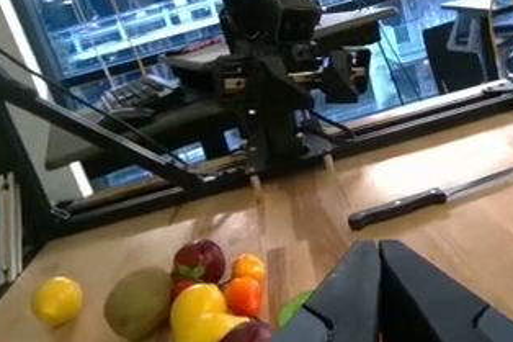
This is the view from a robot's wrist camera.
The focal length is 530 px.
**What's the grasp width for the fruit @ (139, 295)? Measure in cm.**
6.2 cm

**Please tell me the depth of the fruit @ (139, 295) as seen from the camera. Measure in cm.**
44.7 cm

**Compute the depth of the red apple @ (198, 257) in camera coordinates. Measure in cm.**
48.8 cm

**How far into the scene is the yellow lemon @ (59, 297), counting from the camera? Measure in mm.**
499 mm

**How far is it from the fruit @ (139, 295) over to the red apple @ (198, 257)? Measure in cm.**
6.3 cm

